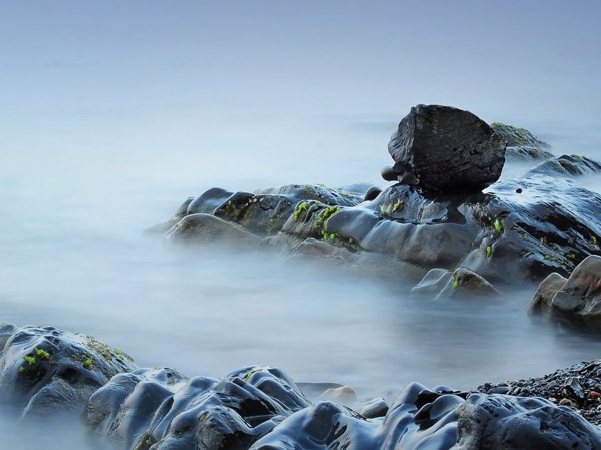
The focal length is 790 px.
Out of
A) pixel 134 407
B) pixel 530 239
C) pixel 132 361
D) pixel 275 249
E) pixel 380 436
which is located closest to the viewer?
pixel 380 436

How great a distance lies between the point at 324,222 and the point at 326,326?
2.72 meters

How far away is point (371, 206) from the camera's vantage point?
1133cm

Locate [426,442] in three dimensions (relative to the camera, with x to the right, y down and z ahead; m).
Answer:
(0.63, 1.09, 3.94)

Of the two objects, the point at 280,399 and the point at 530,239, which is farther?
the point at 530,239

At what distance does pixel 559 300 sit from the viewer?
7.81m

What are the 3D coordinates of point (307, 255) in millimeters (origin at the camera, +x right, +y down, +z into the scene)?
(103, 431, 11145)

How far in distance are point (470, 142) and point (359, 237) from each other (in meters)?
1.98

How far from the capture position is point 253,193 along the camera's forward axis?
43.6ft

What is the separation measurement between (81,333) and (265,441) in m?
5.46

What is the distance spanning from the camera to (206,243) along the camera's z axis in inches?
496

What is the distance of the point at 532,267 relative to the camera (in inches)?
373

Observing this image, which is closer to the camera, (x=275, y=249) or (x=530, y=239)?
(x=530, y=239)

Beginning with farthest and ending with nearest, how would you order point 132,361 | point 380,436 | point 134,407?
point 132,361
point 134,407
point 380,436

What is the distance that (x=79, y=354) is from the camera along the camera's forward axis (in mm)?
6283

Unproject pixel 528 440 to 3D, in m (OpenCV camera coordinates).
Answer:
(0.99, 0.93, 3.38)

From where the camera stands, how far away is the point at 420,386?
460 cm

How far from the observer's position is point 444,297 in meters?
9.05

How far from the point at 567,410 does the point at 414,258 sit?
6580 mm

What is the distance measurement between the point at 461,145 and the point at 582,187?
2.53 metres

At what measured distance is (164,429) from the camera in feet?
16.2

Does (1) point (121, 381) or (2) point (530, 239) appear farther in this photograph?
(2) point (530, 239)

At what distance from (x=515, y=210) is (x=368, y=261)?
6.65ft
